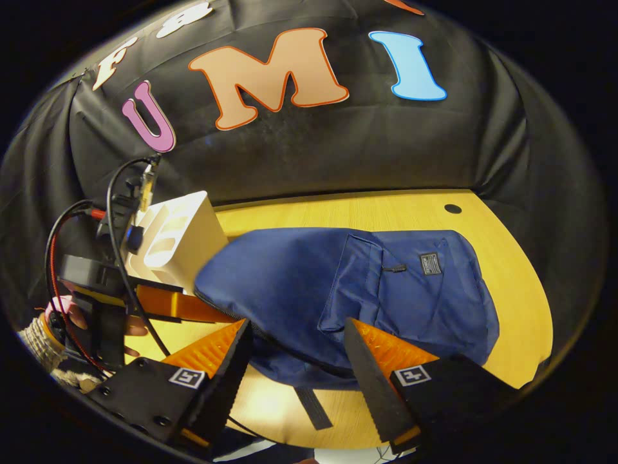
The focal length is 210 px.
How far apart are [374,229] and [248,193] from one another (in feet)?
1.293

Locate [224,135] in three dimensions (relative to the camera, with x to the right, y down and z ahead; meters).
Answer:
(-0.221, -0.296, 0.465)

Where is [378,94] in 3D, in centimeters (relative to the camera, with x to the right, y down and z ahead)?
(17.3, -38.0, 37.5)

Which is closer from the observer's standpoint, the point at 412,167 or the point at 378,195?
the point at 412,167

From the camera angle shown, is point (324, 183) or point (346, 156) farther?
point (324, 183)

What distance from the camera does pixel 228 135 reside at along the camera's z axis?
465mm

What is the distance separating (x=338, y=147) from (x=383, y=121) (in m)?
0.145

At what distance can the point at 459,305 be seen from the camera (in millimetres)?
194

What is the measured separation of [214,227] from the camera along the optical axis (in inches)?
17.03

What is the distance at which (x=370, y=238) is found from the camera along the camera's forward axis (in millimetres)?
317

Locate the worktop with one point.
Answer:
(504, 258)

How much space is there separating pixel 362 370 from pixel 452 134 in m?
0.624

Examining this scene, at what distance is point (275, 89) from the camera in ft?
1.225

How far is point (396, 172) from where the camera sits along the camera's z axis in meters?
0.514

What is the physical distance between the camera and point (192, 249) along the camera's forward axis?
346mm

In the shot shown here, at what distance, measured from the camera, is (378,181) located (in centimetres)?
54.4

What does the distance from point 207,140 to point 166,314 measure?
51.4cm

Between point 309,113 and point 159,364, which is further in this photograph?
point 309,113
